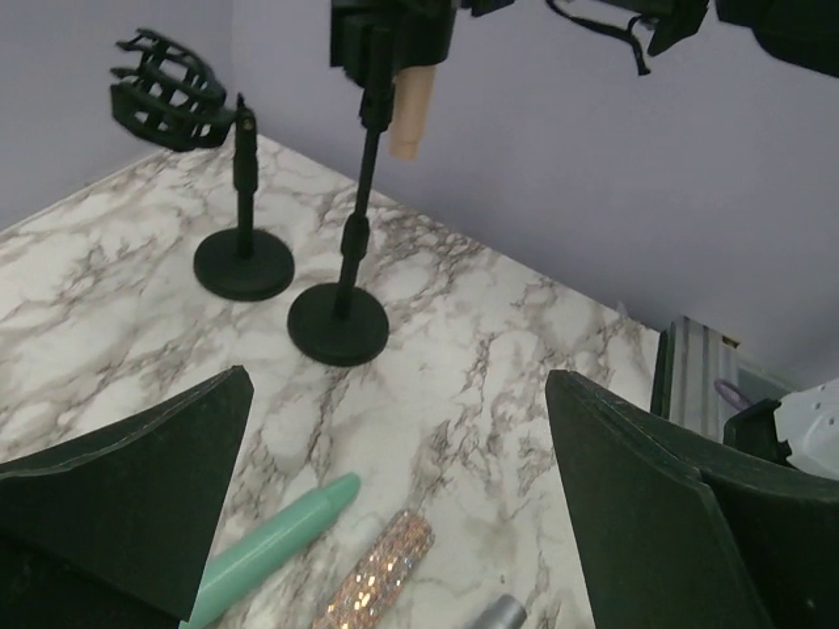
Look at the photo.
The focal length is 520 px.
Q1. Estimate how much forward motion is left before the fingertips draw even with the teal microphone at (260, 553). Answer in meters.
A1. 0.026

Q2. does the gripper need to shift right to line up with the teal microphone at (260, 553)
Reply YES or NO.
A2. NO.

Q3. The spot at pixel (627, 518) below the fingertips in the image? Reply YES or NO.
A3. YES.

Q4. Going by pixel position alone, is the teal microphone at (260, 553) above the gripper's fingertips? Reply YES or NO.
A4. NO.

